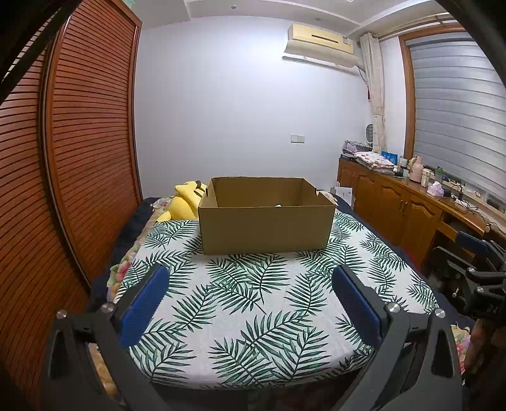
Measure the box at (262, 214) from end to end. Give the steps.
Real size ≈ 30.4 cm
Edge pixels: (198, 216), (334, 212)
Size in the image = √((334 − 198)² + (216 − 212)²) = 136 px
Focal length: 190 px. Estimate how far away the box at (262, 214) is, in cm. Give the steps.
Distance from the camera = focal length × real size / size in the image = 190 × 30.4 / 136 = 42.5 cm
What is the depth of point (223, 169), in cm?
217.4
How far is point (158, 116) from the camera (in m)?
1.81
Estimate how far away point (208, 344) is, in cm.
23.5
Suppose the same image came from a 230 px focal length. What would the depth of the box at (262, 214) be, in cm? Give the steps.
Distance from the camera = focal length × real size / size in the image = 230 × 30.4 / 136 = 51.4 cm
